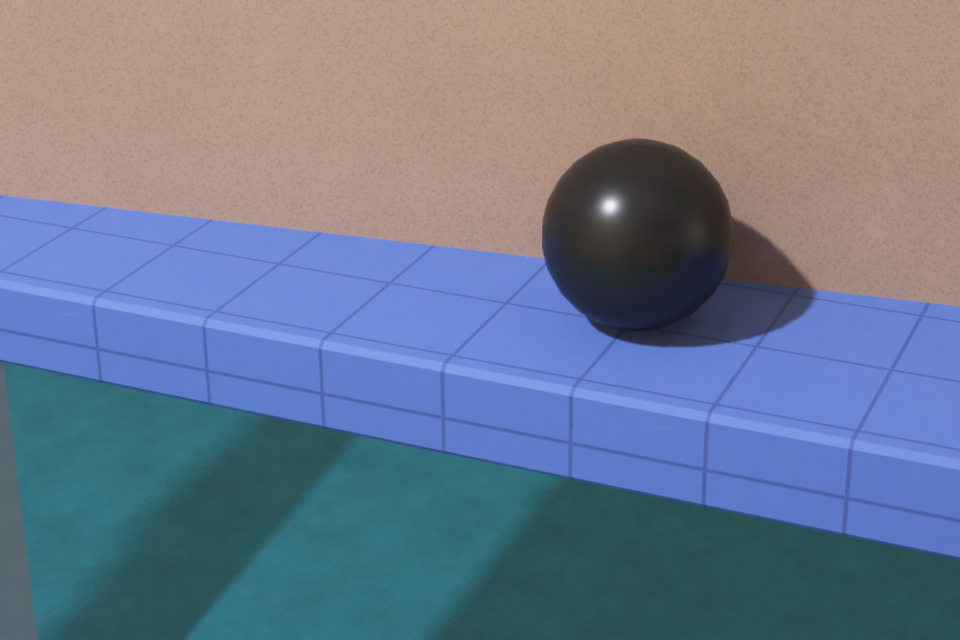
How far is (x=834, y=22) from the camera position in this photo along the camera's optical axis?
57.4 centimetres

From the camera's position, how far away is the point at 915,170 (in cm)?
58.5

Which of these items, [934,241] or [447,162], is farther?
[447,162]

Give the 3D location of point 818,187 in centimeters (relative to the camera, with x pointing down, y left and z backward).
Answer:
(-4.0, -10.3, -59.7)

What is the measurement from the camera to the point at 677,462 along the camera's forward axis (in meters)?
0.55

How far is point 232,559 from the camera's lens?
6.059 ft

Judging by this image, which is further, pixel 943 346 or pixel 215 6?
pixel 215 6

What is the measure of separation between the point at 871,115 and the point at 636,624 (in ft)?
3.96

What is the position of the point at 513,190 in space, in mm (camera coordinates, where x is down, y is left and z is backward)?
(-42, -11, -629)

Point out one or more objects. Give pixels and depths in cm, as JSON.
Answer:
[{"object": "ball", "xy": [637, 234], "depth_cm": 55.0}]

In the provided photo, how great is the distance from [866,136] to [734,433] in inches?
4.36

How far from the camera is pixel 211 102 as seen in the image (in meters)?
0.65

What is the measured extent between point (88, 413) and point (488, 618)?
59.1 cm

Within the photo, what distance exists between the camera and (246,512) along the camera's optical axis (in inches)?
75.81

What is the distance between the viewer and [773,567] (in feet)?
5.99

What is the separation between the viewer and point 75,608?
1773 mm

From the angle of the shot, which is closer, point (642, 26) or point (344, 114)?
point (642, 26)

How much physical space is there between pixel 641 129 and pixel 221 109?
14.3 cm
